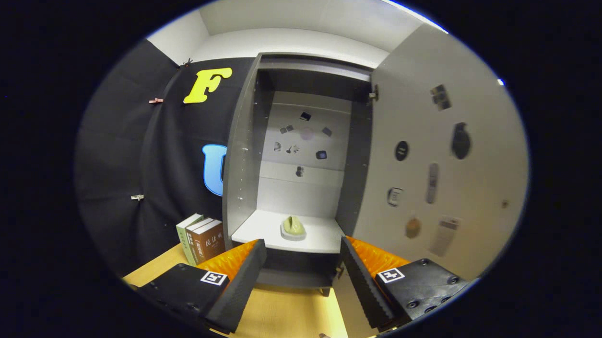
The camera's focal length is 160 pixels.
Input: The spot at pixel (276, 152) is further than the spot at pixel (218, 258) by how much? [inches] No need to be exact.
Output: Around 22 inches.
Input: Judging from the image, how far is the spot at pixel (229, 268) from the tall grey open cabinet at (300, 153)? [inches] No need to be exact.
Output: Around 24 inches.
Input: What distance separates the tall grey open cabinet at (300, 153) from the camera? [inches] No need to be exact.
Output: Around 26 inches.
